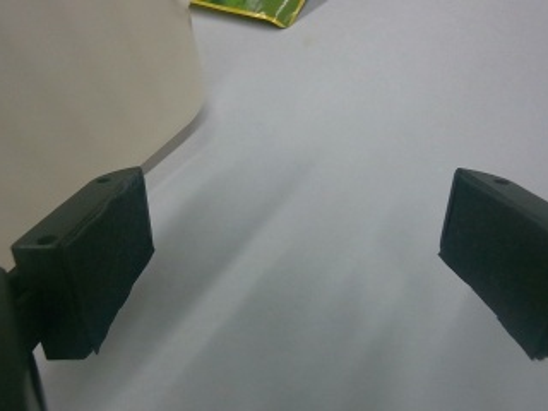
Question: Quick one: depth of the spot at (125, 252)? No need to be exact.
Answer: Estimated at 86 millimetres.

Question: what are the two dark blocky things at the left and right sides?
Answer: gripper fingers

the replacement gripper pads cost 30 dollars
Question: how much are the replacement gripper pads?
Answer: 30 dollars

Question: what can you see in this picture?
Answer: two dark gripper fingers, a pale surface, a big cream-coloured object and part of a shiny green and yellow item.

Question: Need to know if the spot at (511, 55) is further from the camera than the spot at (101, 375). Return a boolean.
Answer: True

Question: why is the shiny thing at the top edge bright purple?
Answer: it isn't purple, it's green with a yellow edge.

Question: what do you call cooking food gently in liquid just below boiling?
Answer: simmering

